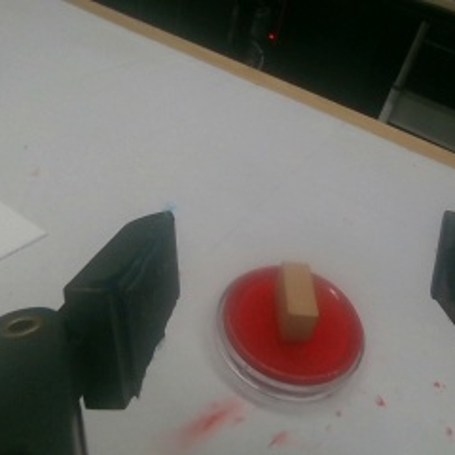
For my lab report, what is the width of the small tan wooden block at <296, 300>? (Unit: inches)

0.7

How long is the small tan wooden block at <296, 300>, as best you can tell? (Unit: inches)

1.6

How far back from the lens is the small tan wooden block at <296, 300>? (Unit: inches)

7.9

